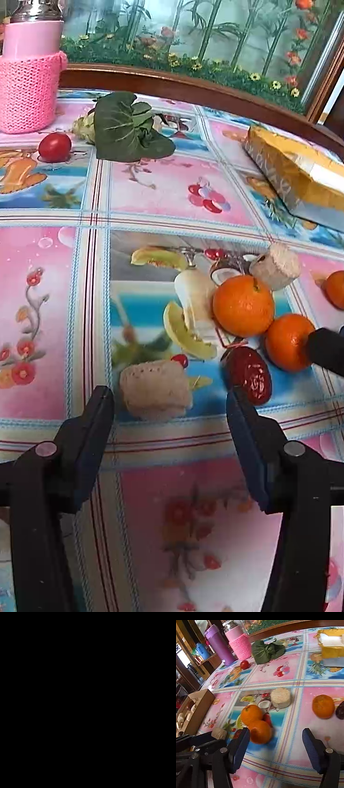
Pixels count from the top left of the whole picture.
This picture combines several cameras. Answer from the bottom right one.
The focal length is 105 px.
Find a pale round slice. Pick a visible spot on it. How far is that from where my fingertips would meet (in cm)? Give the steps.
Where the fingertips would meet: at (276, 730), depth ≈ 12.9 cm
Pale round slice: at (280, 698), depth ≈ 15.6 cm
Ahead = object depth - fingertip depth = 15.6 - 12.9 = 2.7 cm
Right of the fingertips ≈ 0.7 cm
Down from the fingertips ≈ -4.2 cm
Straight-line distance = sqrt(ahead^2 + right^2 + down^2) = sqrt(2.7^2 + 0.7^2 + (-4.2)^2) = 5.0 cm
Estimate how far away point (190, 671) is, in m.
2.800
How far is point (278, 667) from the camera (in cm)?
25.7
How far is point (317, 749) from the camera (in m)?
0.077
